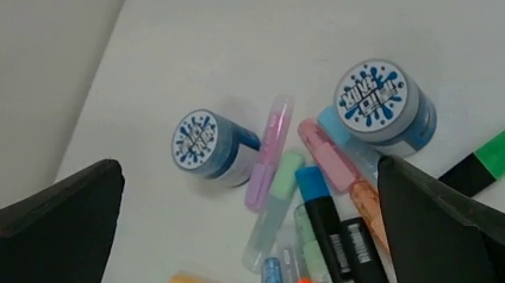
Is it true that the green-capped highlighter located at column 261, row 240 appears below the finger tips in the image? Yes.
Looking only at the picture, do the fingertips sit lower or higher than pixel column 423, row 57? The fingertips are lower in the picture.
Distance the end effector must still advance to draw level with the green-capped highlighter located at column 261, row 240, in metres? 0.11m from the fingertips.
